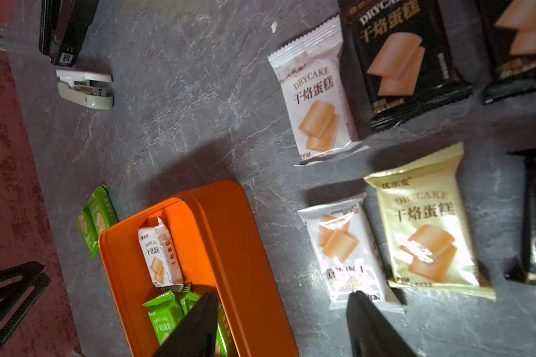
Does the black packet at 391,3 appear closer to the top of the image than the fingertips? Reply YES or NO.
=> YES
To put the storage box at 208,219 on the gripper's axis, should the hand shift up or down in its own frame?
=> Down
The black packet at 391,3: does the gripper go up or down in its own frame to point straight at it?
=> Up
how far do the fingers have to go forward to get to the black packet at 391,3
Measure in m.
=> 0.095 m
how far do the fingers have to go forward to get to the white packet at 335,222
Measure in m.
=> 0.074 m
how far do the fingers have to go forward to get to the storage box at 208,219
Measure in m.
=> 0.087 m
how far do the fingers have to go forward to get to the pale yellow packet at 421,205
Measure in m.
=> 0.055 m
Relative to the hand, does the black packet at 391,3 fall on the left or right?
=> Right
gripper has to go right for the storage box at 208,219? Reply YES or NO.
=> NO
